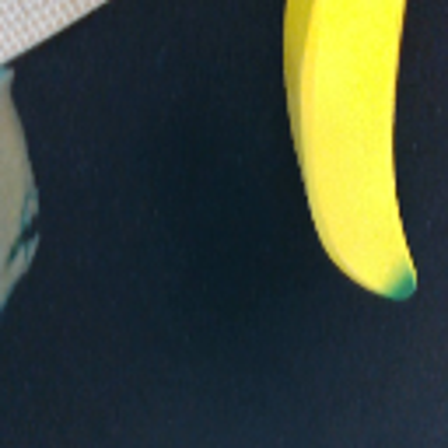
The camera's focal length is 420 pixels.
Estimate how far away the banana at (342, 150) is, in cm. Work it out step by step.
Physical size ≈ 2.0 cm
Edge pixels: (298, 152), (392, 148)
Size in pixels = sqrt((392 - 298)^2 + (152 - 148)^2) = 94 px
Depth = focal length * physical size / size in pixels = 420 * 2.0 / 94 = 8.9 cm
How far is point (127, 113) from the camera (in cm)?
11.1
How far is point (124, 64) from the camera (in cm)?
10.6
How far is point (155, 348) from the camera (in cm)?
14.3
